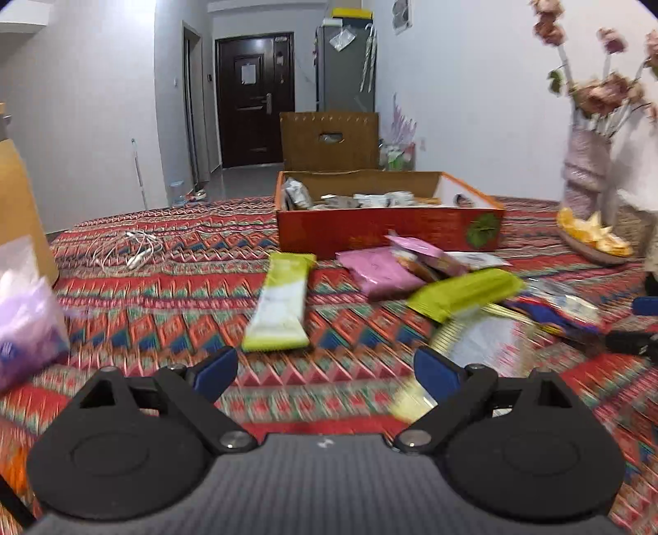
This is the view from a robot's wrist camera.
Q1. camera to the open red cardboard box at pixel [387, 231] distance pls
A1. 38.2 centimetres

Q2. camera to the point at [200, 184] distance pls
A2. 355.9 centimetres

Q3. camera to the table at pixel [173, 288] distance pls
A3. 34.1 centimetres

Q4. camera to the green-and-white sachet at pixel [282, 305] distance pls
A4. 28.6 centimetres

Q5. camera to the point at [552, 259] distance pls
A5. 40.5 centimetres

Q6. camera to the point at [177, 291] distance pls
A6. 33.7 centimetres

